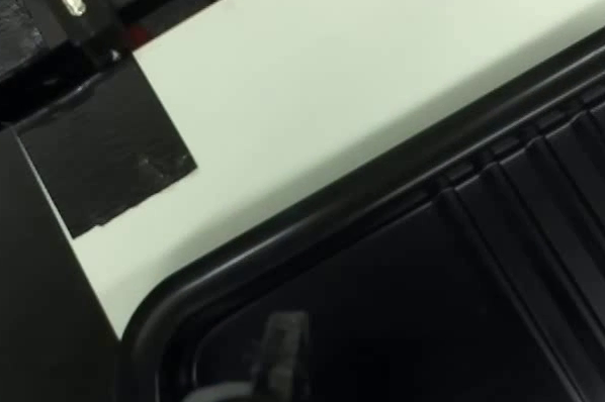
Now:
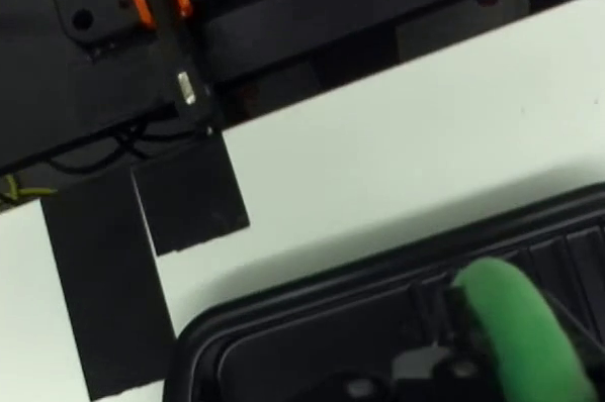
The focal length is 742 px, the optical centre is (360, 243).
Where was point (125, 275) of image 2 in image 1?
[31, 274]
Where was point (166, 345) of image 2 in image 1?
[109, 353]
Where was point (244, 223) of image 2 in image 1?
[189, 167]
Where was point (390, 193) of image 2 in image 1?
[381, 84]
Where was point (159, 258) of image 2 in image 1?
[76, 240]
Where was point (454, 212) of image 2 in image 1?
[475, 90]
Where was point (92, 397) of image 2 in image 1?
out of view
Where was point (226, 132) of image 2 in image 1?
[138, 52]
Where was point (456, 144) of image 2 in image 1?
[457, 3]
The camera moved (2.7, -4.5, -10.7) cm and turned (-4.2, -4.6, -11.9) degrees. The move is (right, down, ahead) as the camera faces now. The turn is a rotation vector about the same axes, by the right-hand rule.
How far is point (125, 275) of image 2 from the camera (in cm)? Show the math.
In image 1: (31, 274)
Lens distortion: small
Without the rotation = (31, 274) rotated by (4.2, 4.6, 11.9) degrees = (105, 159)
Parallax in y = 159 - 275 = -116 px
Pixels from centre = 159 - 243 = -84 px
Depth = (focal length · move down - pixels from centre · move ahead) / parallax = (742 · (-4.5) - (-84) · (-10.7)) / (-116) = (-3339 - 898.8) / (-116) = -4237.8 / (-116) = 36.5 cm
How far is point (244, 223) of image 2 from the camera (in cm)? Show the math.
In image 1: (189, 167)
Lens distortion: small
Without the rotation = (189, 167) rotated by (4.2, 4.6, 11.9) degrees = (273, 86)
Parallax in y = 86 - 223 = -137 px
Pixels from centre = 86 - 243 = -157 px
Depth = (focal length · move down - pixels from centre · move ahead) / parallax = (742 · (-4.5) - (-157) · (-10.7)) / (-137) = (-3339 - 1679.9) / (-137) = -5018.9 / (-137) = 36.6 cm
